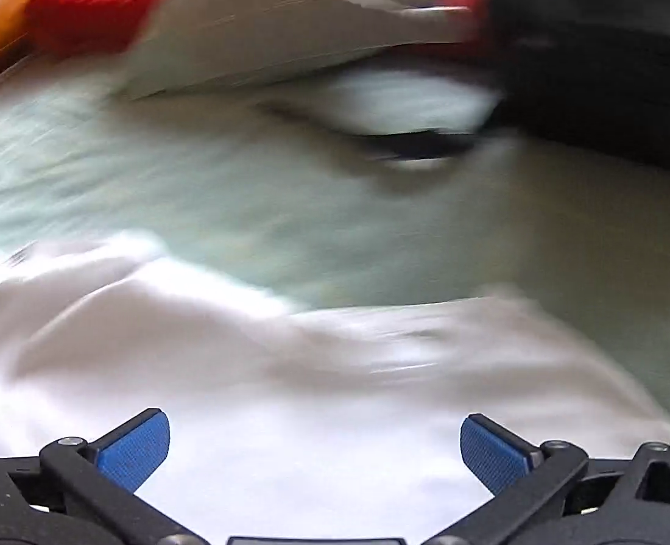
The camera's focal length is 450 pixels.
Input: Estimate the camera's range to the spot at [298, 28].
A: 66.6 centimeters
B: 16.5 centimeters
C: 41.8 centimeters
D: 26.3 centimeters
Output: C
Input: camera to the spot at [309, 267] longer than camera to the spot at [371, 444]?
A: Yes
B: No
Output: A
Input: Depth of the spot at [10, 77] from the viewer?
A: 132.0 centimeters
B: 206.0 centimeters
C: 54.2 centimeters
D: 84.6 centimeters
Output: D
Input: How far back from the lens is the spot at [322, 253]?
A: 17.4 centimeters
B: 28.0 centimeters
Output: B
Input: From where this photo was taken, how far away is the spot at [490, 347]?
A: 9.5 centimeters
B: 14.2 centimeters
C: 21.4 centimeters
D: 32.2 centimeters
Output: C
Input: I want to know how far the spot at [322, 253] is from the spot at [10, 77].
A: 109.8 centimeters
B: 166.2 centimeters
Output: A
